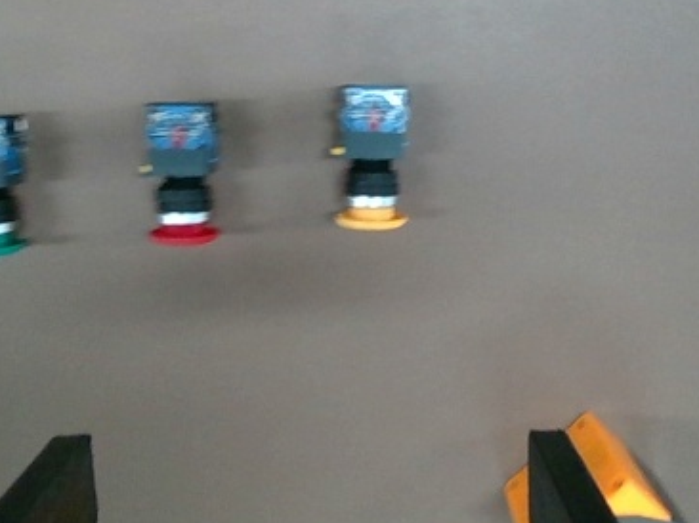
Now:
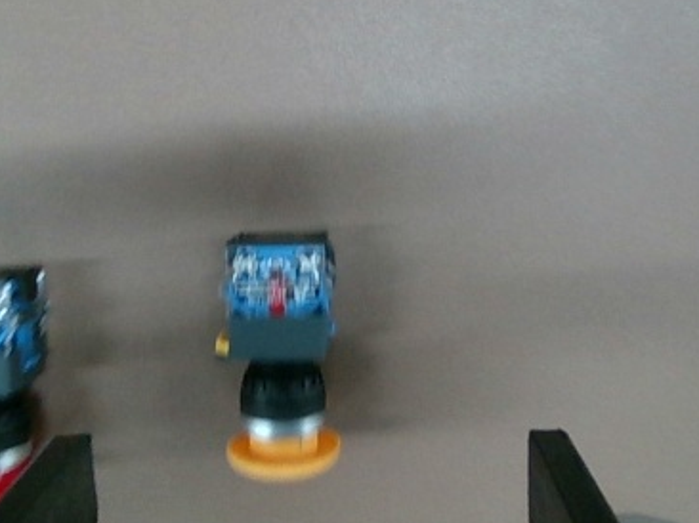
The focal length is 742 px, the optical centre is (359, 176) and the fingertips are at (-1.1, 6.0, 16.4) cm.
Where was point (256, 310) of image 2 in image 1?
[360, 128]
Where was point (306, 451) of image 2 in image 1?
[385, 216]
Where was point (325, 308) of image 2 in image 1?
[403, 130]
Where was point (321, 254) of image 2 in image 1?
[405, 97]
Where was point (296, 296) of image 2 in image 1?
[386, 121]
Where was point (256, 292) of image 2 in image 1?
[361, 117]
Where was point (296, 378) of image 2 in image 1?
[382, 172]
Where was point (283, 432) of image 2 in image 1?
[372, 203]
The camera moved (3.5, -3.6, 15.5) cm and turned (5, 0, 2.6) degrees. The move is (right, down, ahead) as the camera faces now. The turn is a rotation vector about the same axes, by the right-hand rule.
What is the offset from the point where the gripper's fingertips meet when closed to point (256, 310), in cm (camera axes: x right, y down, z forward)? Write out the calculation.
Same point in image 1: (360, 128)
Lens distortion: small
Without the rotation = (360, 128) rotated by (-5, 0, -2.6) degrees = (359, 193)
Shift in y = 193 − 310 = -117 px
Pixels from centre = 193 − 176 = 17 px
Depth = (focal length × move down − pixels from centre × move ahead) ÷ shift = (742 × (-3.6) − 17 × 15.5) ÷ (-117) = (-2671.2 − 263.5) ÷ (-117) = -2934.7 ÷ (-117) = 25.1 cm
Right of the camera = (x − centre x) × depth ÷ focal length = (256 − 359) × 25.1 ÷ 742 = -3.5 cm
Down from the camera = (y − centre y) × depth ÷ focal length = (310 − 176) × 25.1 ÷ 742 = 4.5 cm
From the fingertips = (right, down, depth) − fingertips = (-3.5, 4.5, 25.1) − (-1.1, 6.0, 16.4) = (-2.4, -1.5, 8.7) cm
Between the fingers? no
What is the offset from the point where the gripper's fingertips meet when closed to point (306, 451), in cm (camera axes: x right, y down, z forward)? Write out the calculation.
Same point in image 1: (385, 216)
Lens distortion: small
Without the rotation = (385, 216) rotated by (-5, 0, -2.6) degrees = (389, 280)
Shift in y = 280 − 451 = -171 px
Pixels from centre = 280 − 176 = 104 px
Depth = (focal length × move down − pixels from centre × move ahead) ÷ shift = (742 × (-3.6) − 104 × 15.5) ÷ (-171) = (-2671.2 − 1612) ÷ (-171) = -4283.2 ÷ (-171) = 25.0 cm
Right of the camera = (x − centre x) × depth ÷ focal length = (306 − 359) × 25.0 ÷ 742 = -1.8 cm
Down from the camera = (y − centre y) × depth ÷ focal length = (451 − 176) × 25.0 ÷ 742 = 9.3 cm
From the fingertips = (right, down, depth) − fingertips = (-1.8, 9.3, 25.0) − (-1.1, 6.0, 16.4) = (-0.7, 3.3, 8.6) cm
Between the fingers? no
